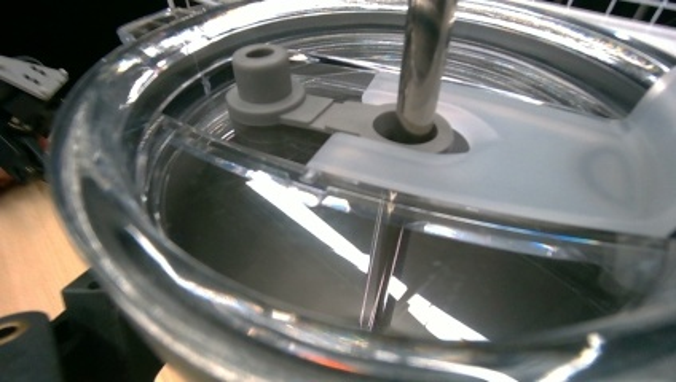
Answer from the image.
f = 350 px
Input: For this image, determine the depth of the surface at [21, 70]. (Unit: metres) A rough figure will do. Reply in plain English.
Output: From the viewpoint of this photo, the surface at [21, 70] is 0.36 m away.
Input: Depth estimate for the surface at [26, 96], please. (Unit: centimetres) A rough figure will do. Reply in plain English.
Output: Seen from the camera, the surface at [26, 96] lies at a depth of 36 cm.
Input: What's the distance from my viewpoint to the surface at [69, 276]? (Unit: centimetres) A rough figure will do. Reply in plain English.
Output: From where the picture was taken, the surface at [69, 276] is about 32 cm away.
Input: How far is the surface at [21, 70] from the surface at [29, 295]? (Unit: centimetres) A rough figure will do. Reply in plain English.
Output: Going straight from the surface at [21, 70] to the surface at [29, 295] covers 23 cm.
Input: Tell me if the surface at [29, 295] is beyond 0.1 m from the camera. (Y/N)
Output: Y
